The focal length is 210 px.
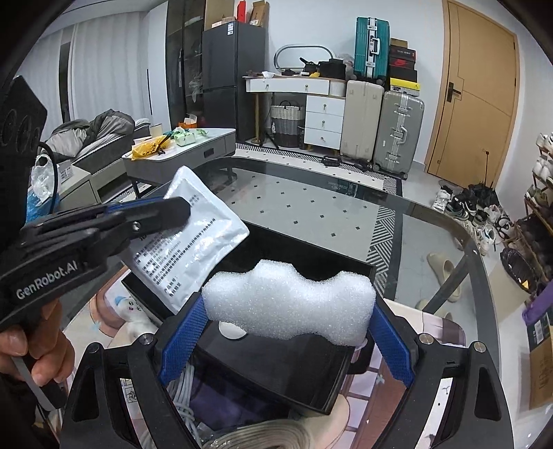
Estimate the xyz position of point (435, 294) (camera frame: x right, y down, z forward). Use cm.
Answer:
(20.4, 7.6, 23.3)

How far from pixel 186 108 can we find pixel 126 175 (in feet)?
4.556

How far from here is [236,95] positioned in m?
1.736

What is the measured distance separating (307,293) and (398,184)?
172.5 cm

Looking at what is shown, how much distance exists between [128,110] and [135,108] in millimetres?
126

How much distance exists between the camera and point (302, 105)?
1.767 m

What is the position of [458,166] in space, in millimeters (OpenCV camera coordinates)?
(1797, -759, 1588)

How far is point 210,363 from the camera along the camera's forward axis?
0.134 metres

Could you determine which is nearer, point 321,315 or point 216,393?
point 321,315

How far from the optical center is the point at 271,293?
0.336ft

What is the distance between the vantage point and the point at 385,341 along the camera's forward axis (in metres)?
0.079

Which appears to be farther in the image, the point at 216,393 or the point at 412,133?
the point at 412,133

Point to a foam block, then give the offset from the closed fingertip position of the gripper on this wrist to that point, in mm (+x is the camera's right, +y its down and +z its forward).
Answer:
[289,304], offset (0, -4, -28)

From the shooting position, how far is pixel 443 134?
1495mm

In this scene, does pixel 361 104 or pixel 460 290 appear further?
pixel 361 104

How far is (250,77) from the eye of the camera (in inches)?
63.04

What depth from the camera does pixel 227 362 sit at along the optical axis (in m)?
0.161

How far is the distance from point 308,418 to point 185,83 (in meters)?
3.064

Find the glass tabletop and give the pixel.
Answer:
(311,207)
